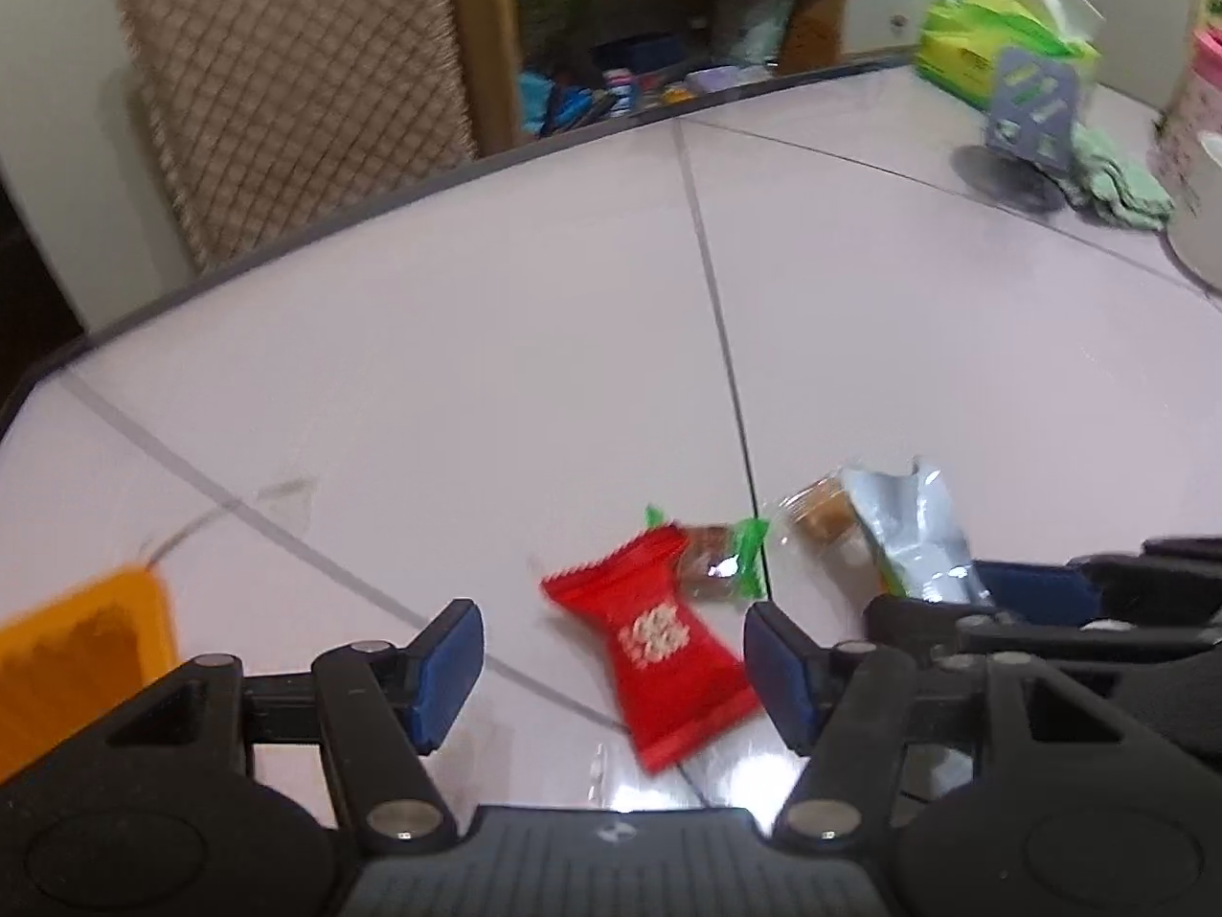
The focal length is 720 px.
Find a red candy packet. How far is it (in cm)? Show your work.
Location: (667, 645)
Endpoints: (610, 556), (713, 737)
Apparent size = √((713 − 610)² + (737 − 556)²) = 208 px
Actual size ≈ 6.4 cm
Distance from the camera = focal length × actual size ÷ apparent size = 720 × 6.4 ÷ 208 = 22.2 cm
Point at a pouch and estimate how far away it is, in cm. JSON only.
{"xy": [905, 528], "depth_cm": 21.3}
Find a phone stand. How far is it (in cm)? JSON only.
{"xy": [1029, 131], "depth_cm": 37.0}
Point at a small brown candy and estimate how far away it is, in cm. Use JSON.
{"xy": [814, 505], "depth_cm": 24.6}
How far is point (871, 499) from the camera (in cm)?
22.1
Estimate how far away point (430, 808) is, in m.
0.062
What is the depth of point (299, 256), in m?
0.382
